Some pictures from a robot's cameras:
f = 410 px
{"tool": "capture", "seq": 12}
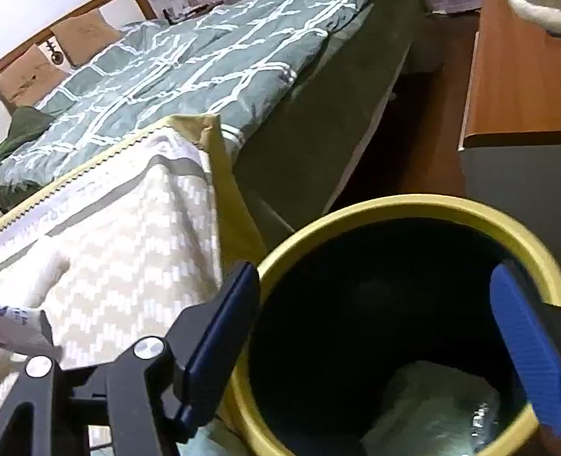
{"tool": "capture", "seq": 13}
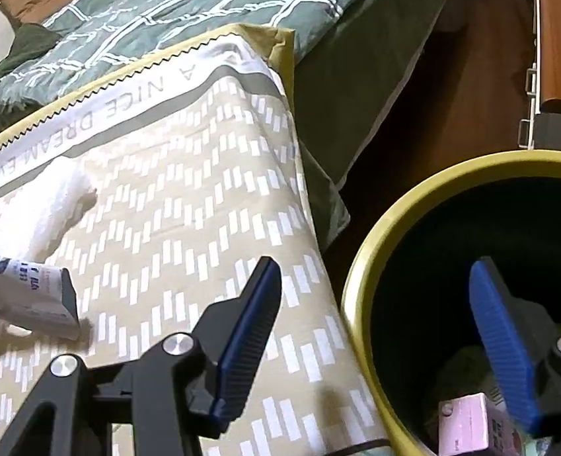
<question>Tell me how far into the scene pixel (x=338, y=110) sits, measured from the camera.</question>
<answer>0.899 m</answer>
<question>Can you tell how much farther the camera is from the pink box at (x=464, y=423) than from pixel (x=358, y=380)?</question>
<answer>0.108 m</answer>
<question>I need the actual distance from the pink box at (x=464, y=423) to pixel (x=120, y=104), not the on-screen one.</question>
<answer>0.401 m</answer>
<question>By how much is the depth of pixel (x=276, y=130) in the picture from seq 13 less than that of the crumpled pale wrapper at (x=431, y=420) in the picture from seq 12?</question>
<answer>0.086 m</answer>
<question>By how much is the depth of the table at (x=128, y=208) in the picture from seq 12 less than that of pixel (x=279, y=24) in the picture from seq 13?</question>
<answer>0.423 m</answer>
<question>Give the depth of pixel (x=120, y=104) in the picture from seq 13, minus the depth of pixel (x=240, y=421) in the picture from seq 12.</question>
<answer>0.119 m</answer>
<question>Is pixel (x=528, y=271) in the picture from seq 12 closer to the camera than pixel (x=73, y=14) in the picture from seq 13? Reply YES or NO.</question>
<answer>YES</answer>
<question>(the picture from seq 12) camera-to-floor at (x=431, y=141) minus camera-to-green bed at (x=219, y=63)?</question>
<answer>0.260 m</answer>
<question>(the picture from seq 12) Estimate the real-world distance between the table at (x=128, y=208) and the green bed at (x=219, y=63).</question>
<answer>1.036 m</answer>
